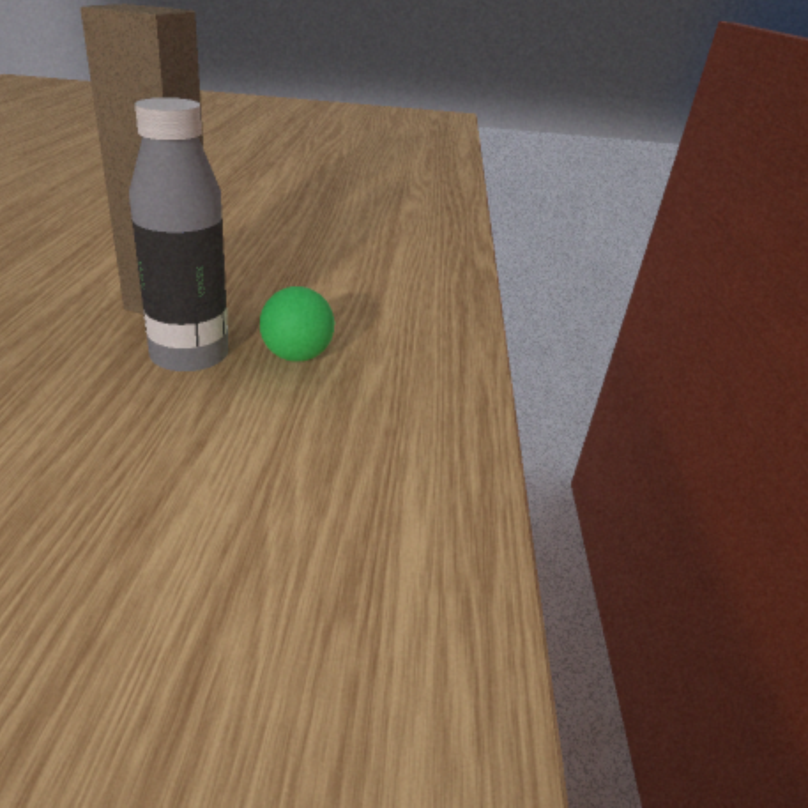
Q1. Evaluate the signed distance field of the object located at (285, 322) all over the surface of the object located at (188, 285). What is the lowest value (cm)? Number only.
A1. 2

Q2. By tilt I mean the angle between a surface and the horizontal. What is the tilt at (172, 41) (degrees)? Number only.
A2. 90

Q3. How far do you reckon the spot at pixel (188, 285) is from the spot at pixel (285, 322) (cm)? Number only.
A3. 5

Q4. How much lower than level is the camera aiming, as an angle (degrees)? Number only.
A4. 34

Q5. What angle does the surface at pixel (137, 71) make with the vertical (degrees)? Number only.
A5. 0

